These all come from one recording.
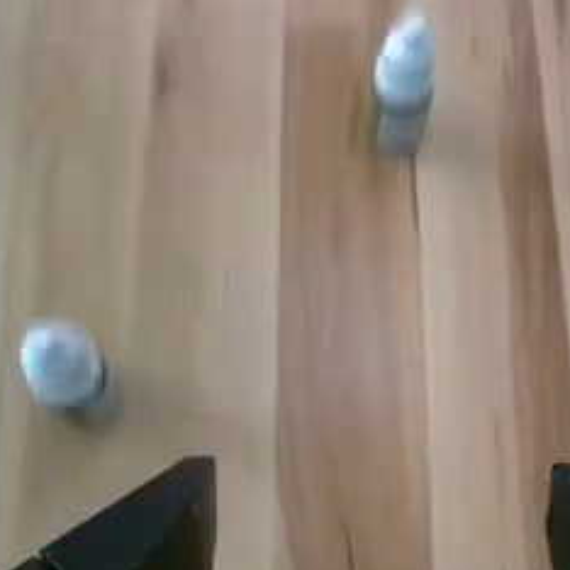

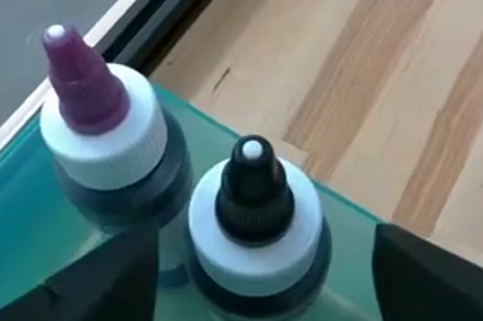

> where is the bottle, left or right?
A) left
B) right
A) left
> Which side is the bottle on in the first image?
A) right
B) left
A) right
